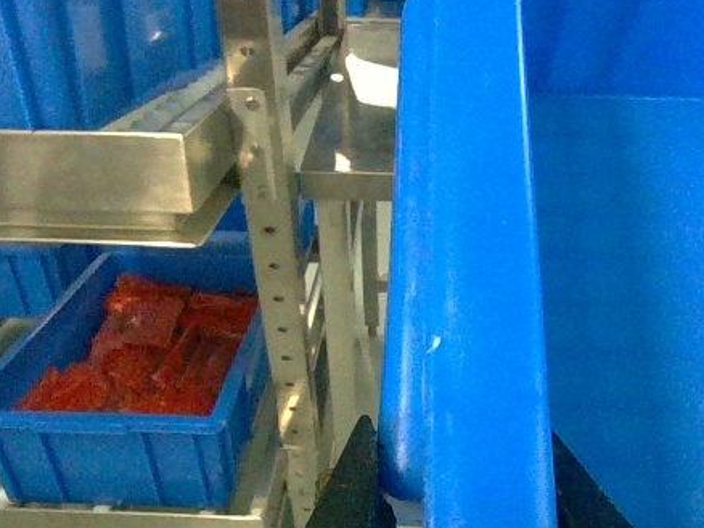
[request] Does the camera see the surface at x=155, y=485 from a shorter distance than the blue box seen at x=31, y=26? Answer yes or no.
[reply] no
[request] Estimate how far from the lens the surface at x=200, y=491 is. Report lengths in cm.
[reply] about 85.6 centimeters
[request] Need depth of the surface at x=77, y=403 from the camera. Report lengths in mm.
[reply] about 944 millimeters
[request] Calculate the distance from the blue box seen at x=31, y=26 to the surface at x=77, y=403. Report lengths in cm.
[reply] about 59.8 centimeters
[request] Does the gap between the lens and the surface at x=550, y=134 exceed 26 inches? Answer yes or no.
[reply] no
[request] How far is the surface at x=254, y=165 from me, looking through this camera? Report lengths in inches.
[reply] about 27.0 inches
